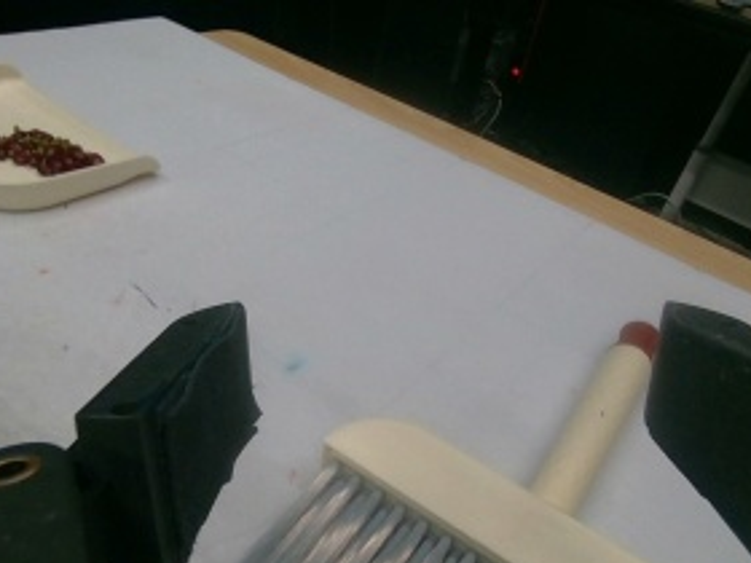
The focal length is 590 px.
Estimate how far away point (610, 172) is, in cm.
178.5
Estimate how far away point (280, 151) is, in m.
0.434
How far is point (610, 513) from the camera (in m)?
0.239
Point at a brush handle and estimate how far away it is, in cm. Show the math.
Location: (620, 382)
Opposite edges: (580, 404), (620, 426)
Apparent span = sqrt((620 - 580)^2 + (426 - 404)^2) = 46 px
Actual span: about 1.9 cm
Distance from the camera = focal length * actual span / apparent span = 590 * 1.9 / 46 = 24.4 cm
